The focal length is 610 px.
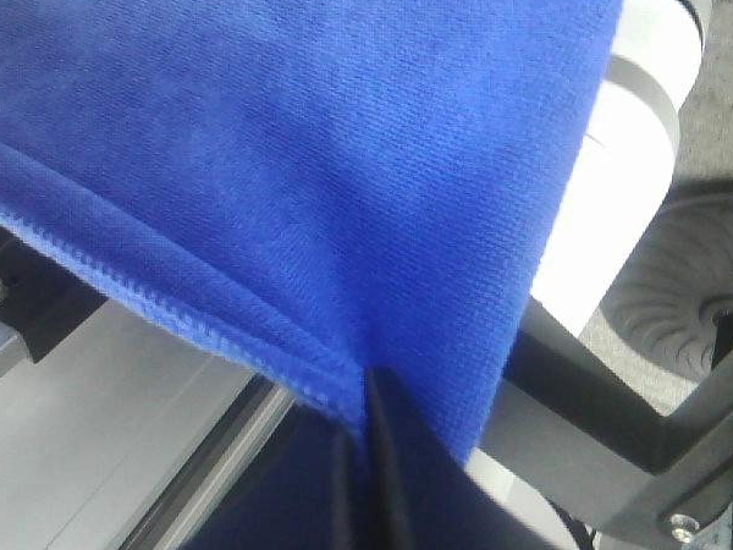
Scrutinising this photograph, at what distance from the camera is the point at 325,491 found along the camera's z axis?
77 mm

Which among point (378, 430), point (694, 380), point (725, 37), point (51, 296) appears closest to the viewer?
point (378, 430)

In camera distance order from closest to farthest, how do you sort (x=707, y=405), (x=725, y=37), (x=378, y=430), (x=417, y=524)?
(x=417, y=524), (x=378, y=430), (x=707, y=405), (x=725, y=37)

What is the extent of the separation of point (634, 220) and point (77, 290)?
33.3cm

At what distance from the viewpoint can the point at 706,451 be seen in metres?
0.20

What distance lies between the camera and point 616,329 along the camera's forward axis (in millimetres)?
1099

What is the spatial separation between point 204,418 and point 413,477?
32.2 centimetres

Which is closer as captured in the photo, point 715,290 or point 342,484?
point 342,484

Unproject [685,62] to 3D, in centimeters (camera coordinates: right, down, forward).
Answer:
(22.9, -15.3, 44.3)

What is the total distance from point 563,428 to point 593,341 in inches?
40.46

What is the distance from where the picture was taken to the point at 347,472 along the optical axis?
0.276 ft

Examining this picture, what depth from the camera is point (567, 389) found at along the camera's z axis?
234 mm

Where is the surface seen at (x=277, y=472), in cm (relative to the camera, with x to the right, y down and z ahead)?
(-1.2, 2.6, 8.2)

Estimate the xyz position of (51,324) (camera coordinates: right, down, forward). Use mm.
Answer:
(-135, 21, 263)

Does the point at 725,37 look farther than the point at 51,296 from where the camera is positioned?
Yes

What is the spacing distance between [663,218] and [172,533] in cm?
82.1

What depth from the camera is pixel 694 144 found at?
2.853 feet

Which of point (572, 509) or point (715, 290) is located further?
point (715, 290)

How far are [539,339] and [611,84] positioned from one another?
19.6cm

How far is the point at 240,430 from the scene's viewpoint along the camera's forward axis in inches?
15.19

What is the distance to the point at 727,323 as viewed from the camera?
3.147 feet

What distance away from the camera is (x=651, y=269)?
3.180 ft

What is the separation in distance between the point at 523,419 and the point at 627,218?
0.698 ft
